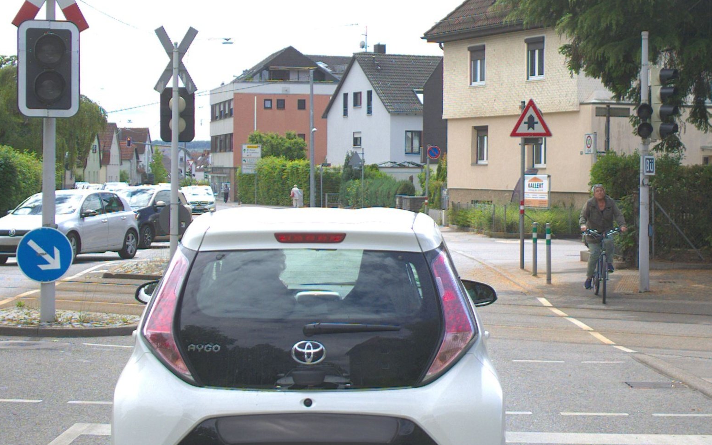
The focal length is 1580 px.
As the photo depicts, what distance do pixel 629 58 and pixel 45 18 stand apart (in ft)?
38.4

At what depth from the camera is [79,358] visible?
14474 mm

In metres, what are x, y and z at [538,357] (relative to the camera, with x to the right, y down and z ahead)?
(1.86, 1.36, 16.09)

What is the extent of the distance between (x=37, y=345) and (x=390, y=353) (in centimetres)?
990

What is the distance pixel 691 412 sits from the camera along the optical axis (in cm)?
1187

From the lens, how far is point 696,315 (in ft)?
72.6

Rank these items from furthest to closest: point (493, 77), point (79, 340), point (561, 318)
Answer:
point (493, 77) → point (561, 318) → point (79, 340)

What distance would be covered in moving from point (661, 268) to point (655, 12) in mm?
4415

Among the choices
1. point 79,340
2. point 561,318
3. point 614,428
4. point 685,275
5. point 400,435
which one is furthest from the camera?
point 685,275

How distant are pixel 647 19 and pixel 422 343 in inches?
901

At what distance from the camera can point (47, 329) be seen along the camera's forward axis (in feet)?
53.5

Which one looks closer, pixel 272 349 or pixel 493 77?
pixel 272 349

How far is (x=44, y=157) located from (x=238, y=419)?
53.3 m

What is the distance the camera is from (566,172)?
169 feet

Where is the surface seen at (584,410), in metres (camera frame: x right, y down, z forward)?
(1.73, 1.42, 12.00)

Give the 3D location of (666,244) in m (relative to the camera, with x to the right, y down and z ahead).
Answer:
(5.53, 0.39, 28.09)

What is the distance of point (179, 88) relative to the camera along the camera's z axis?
2946 centimetres

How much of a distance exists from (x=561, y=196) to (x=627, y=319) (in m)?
28.3

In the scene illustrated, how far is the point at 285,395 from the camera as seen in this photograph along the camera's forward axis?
19.6ft

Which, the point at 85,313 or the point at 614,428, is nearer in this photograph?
the point at 614,428

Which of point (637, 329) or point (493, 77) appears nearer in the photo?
point (637, 329)

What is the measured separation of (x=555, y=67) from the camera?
52.1 meters

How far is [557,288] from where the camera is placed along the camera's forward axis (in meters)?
25.5
